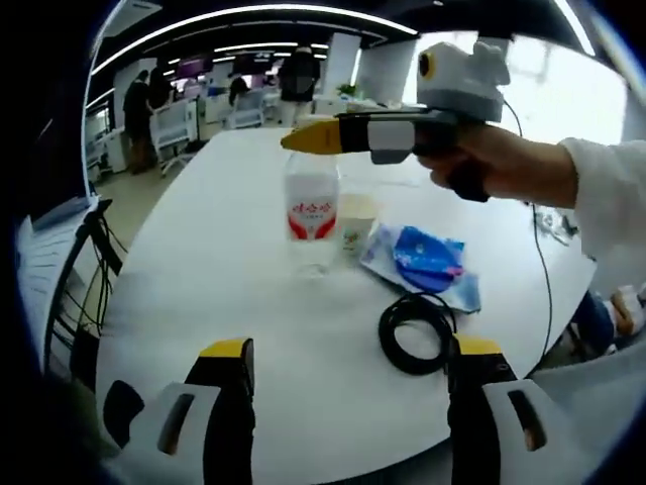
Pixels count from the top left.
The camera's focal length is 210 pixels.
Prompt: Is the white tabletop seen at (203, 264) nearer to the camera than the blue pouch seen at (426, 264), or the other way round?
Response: It's the white tabletop.

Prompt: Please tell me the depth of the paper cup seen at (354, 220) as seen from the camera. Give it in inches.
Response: Depth: 11.4 inches.

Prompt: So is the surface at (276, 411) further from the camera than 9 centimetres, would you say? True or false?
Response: True.

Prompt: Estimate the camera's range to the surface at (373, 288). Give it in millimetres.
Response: The depth is 309 millimetres.

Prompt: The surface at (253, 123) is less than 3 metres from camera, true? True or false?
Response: True.

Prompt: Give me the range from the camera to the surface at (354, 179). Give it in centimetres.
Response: 56.2 centimetres or so.

